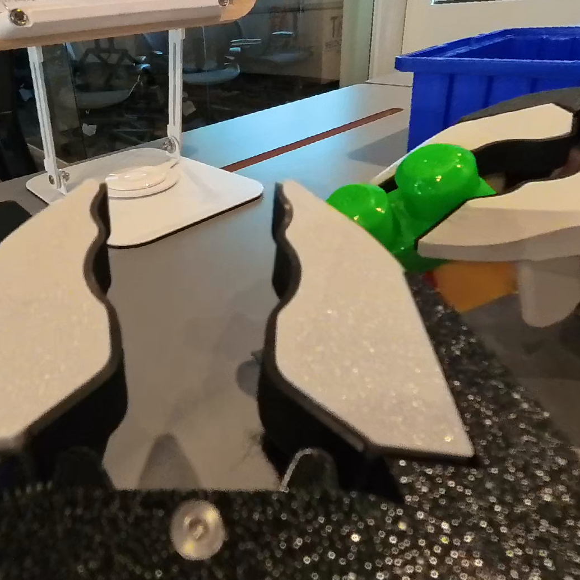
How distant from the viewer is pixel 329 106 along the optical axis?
0.71 meters

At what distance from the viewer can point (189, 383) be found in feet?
0.73

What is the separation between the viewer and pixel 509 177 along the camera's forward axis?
0.725 ft

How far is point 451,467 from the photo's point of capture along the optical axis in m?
0.07

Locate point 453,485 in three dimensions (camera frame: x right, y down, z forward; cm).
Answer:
(1.9, 2.4, 6.9)

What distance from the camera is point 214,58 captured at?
3351 mm

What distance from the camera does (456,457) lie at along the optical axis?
72 millimetres

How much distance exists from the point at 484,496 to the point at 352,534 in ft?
0.07

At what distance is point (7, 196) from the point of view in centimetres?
40.4

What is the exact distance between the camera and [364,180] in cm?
44.1

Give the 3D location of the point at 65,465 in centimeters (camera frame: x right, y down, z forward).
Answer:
(-2.9, 2.2, 5.8)

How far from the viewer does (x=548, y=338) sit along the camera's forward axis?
265 millimetres

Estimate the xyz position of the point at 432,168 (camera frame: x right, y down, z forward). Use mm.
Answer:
(48, -46, 171)
